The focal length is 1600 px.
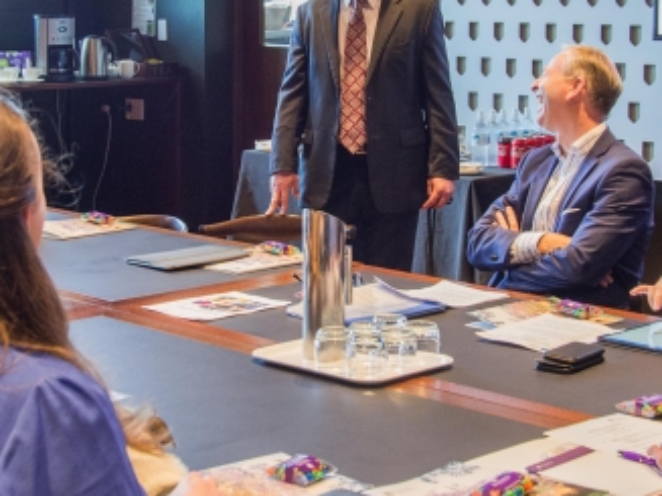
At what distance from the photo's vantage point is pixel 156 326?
3.48 m

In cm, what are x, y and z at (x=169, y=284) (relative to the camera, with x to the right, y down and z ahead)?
(-41, 9, 401)

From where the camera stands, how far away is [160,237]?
4.84m

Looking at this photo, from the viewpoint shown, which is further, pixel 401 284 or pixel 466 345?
pixel 401 284

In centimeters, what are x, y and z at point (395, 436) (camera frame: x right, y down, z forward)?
(10, 31, 259)

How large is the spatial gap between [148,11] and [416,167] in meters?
4.04

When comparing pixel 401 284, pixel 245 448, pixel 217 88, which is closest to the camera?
pixel 245 448

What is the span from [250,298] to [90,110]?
5735 mm

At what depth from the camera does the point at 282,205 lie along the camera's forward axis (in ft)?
17.9

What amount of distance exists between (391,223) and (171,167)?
3.71 metres

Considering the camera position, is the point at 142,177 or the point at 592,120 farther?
the point at 142,177

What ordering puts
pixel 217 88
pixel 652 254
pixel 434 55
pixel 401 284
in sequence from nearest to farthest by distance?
pixel 401 284, pixel 434 55, pixel 652 254, pixel 217 88

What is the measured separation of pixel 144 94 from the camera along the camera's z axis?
904cm

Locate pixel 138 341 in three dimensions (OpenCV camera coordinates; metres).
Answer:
(-0.40, 0.19, 3.32)

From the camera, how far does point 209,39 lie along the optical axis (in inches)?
344

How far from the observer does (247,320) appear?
11.6 feet

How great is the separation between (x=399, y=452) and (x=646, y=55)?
4.37m

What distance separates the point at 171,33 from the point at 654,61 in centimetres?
331

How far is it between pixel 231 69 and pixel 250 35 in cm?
22

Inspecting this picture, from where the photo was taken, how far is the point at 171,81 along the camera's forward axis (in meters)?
8.87

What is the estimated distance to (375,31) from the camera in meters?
5.40

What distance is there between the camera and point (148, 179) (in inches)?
360

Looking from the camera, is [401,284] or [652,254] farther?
[652,254]
